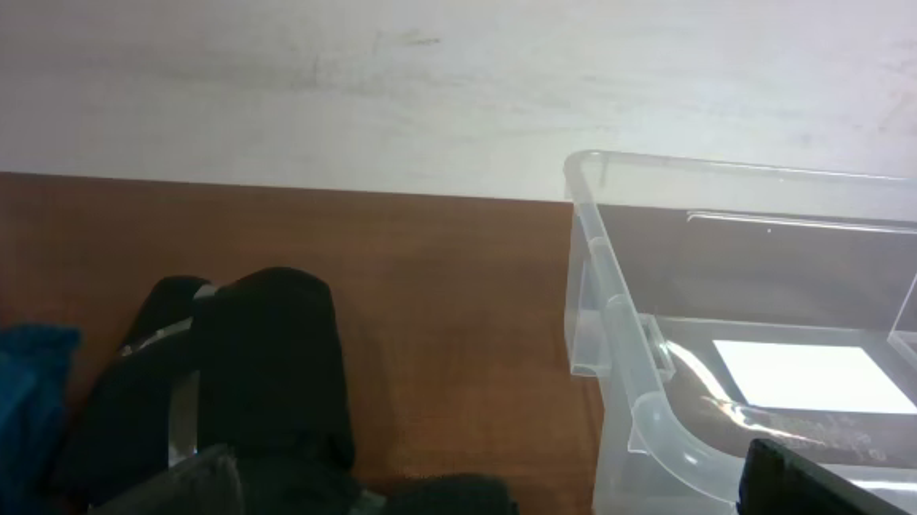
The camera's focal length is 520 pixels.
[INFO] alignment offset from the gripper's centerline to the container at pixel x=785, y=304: right: 9.5 inches, down: 5.1 inches
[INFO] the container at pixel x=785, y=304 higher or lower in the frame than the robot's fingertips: higher
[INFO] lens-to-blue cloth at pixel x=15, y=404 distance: 9.1 inches
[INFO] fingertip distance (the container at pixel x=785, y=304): 16.2 inches
